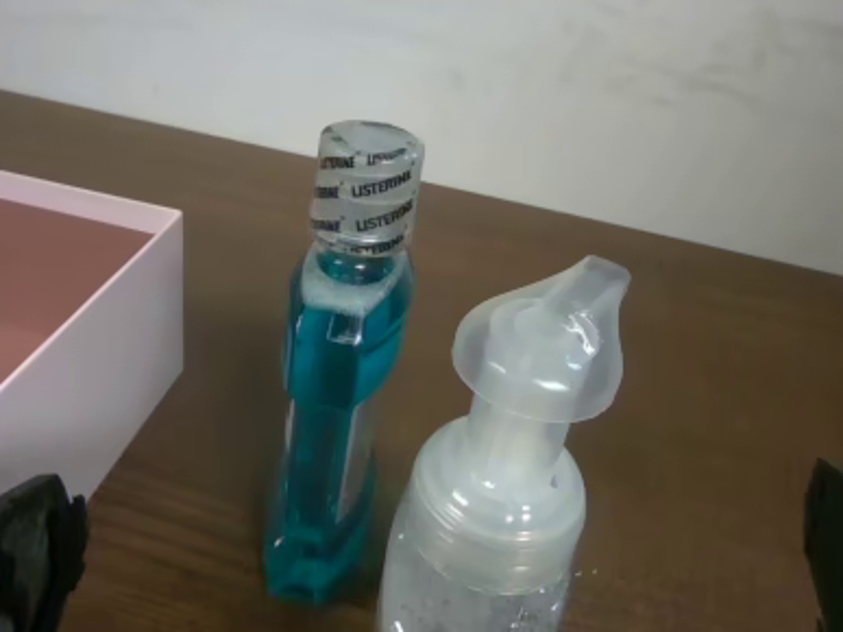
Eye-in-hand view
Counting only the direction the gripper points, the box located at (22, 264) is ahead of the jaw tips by 0.242 metres.
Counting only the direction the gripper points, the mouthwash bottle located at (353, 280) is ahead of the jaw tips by 0.118 metres.
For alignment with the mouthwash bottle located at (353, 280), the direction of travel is left.
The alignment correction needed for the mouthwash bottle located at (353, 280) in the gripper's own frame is 0.018 metres to the left and 0.024 metres down.
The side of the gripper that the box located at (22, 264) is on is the left.
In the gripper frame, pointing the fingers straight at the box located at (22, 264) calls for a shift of 0.195 metres to the left and 0.078 metres down.
